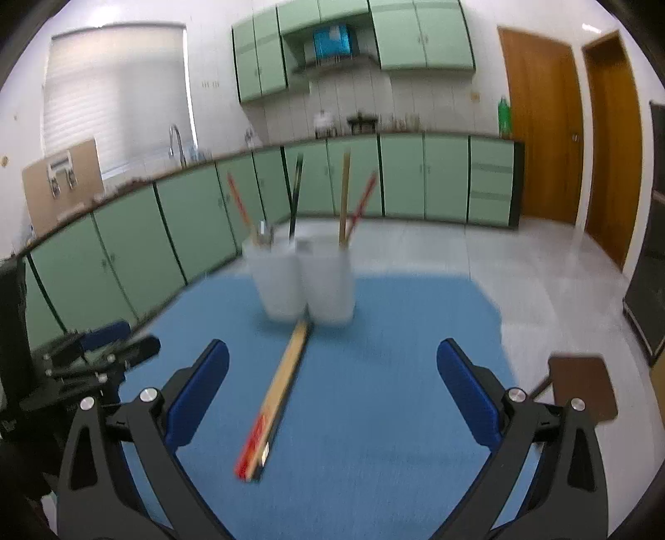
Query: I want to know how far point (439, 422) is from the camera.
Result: about 21.2cm
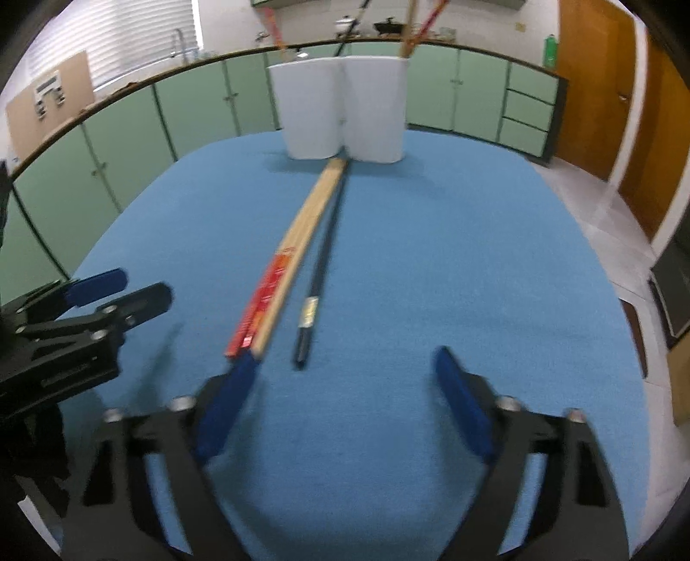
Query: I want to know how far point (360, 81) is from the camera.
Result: about 20.0cm
